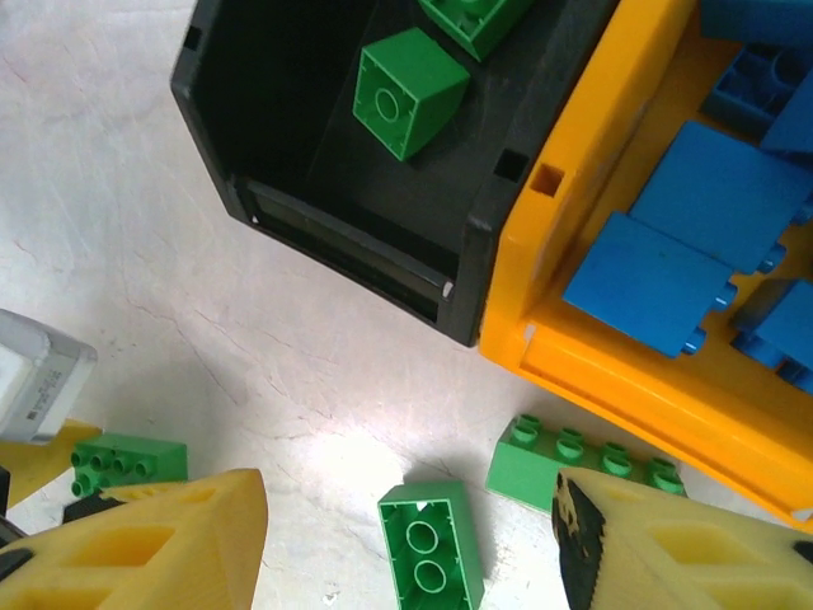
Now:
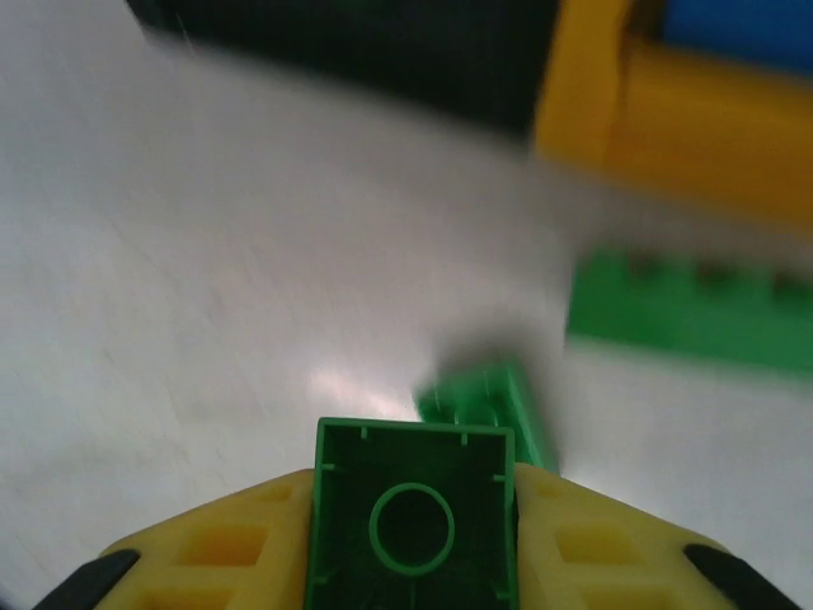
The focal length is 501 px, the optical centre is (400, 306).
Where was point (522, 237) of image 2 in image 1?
[475, 392]
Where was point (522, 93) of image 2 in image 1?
[469, 323]
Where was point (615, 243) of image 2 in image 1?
[540, 410]
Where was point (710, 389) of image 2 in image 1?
hidden
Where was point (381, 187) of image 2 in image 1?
[379, 336]
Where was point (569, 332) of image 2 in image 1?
[489, 479]
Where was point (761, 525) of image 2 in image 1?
out of view
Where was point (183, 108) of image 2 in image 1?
[243, 248]
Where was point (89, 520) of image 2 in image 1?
hidden
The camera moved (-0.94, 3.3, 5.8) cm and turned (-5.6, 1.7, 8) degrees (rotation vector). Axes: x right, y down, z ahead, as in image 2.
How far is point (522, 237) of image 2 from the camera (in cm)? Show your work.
Match in image 1: (475, 392)
Lens distortion: small
Corrected for the turn = (475, 392) rotated by (5.6, -1.7, -8) degrees = (467, 332)
Shift in y = 332 − 237 = 95 px
Pixels from centre = 332 − 306 = 26 px
Depth = (focal length × move down − pixels from centre × move ahead) ÷ shift = (501 × 3.3 − 26 × 5.8) ÷ 95 = (1653.3 − 150.8) ÷ 95 = 1502.5 ÷ 95 = 15.8 cm
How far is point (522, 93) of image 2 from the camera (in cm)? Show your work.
Match in image 1: (469, 323)
Lens distortion: small
Corrected for the turn = (469, 323) rotated by (5.6, -1.7, -8) degrees = (452, 265)
Shift in y = 265 − 93 = 172 px
Pixels from centre = 265 − 306 = -41 px
Depth = (focal length × move down − pixels from centre × move ahead) ÷ shift = (501 × 3.3 − (-41) × 5.8) ÷ 172 = (1653.3 − (-237.8)) ÷ 172 = 1891.1 ÷ 172 = 11.0 cm
